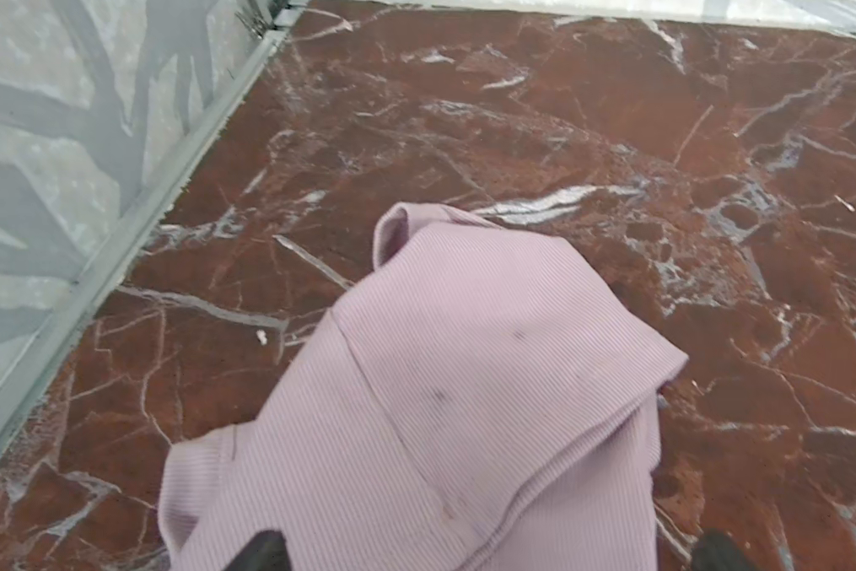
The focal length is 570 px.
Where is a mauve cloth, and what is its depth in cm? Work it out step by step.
Pixel: (447, 453)
Edges: (167, 461), (650, 502)
Size in the image = sqrt((650 - 167)^2 + (502 - 461)^2) = 485 px
True size ≈ 19.4 cm
Distance = focal length * true size / size in the image = 570 * 19.4 / 485 = 22.8 cm
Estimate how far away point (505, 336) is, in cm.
24.6
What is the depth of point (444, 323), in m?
0.24
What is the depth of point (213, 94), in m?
0.49
